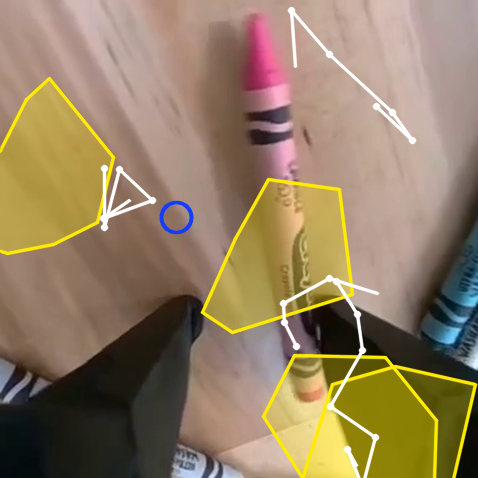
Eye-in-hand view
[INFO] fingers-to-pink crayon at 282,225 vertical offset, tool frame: 1.0 inches up
